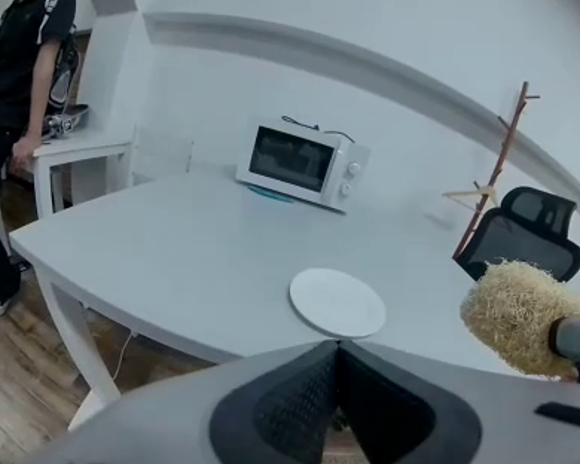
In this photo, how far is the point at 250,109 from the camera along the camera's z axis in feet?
3.651

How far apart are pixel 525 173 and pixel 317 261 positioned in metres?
1.589

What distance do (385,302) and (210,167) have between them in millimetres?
863

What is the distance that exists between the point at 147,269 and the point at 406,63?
1218mm

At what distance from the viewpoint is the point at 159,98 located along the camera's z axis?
115.5cm

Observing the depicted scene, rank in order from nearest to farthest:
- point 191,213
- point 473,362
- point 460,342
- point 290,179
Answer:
point 473,362 < point 460,342 < point 191,213 < point 290,179

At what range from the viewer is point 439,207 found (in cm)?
113.8

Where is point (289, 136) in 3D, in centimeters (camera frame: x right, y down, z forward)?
(-0.9, -31.2, 70.3)

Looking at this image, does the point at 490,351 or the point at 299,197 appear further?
the point at 299,197

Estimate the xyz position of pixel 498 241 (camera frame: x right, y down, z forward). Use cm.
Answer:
(89.3, 4.3, 71.2)

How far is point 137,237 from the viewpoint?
35.2 cm

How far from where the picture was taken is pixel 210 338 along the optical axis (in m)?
0.223

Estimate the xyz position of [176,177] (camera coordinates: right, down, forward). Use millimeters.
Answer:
(-366, -170, 692)

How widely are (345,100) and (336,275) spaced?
3.327 ft

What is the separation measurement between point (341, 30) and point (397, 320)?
117.6 centimetres

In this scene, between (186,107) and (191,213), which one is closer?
(191,213)

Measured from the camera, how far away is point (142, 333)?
0.228 meters

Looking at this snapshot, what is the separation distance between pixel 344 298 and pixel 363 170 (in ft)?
1.684

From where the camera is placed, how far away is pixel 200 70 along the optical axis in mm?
1075

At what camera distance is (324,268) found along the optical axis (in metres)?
0.407

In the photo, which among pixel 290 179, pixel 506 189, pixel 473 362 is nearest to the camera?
pixel 473 362

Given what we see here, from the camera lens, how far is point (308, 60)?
98.5 centimetres

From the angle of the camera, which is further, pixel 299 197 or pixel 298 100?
pixel 298 100
